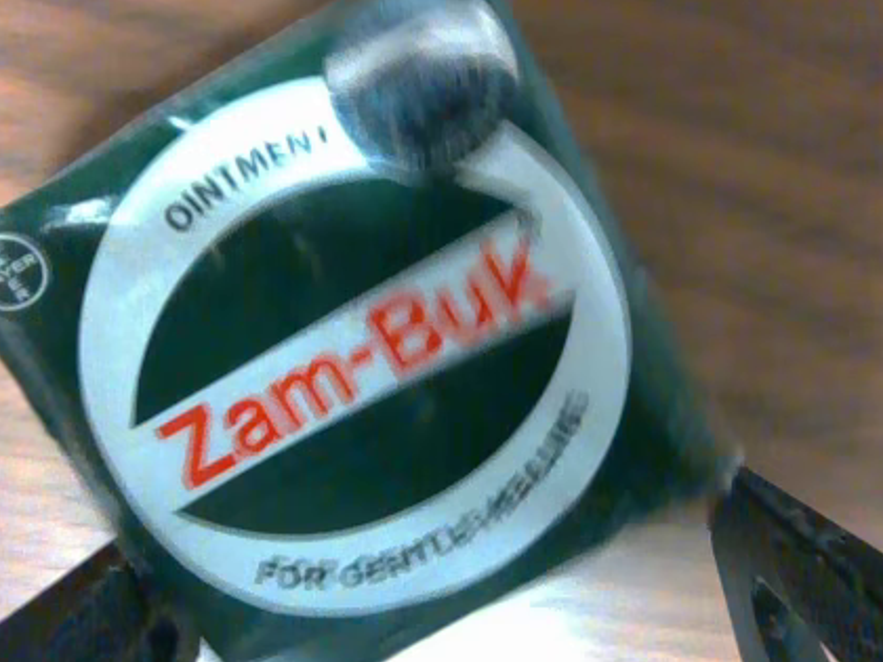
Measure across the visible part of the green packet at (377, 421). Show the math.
Actual span ~ 6.3 cm
Edges: (191, 87), (480, 604)
Apparent span = sqrt((480 - 191)**2 + (604 - 87)**2) = 592 px
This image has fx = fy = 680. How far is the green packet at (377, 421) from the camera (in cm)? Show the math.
Distance from the camera = focal length * actual span / apparent span = 680 * 6.3 / 592 = 7.2 cm
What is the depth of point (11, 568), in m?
0.10
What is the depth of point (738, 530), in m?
0.08
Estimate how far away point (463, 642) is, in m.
0.10
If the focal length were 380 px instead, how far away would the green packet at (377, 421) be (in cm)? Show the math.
Distance from the camera = focal length * actual span / apparent span = 380 * 6.3 / 592 = 4.0 cm
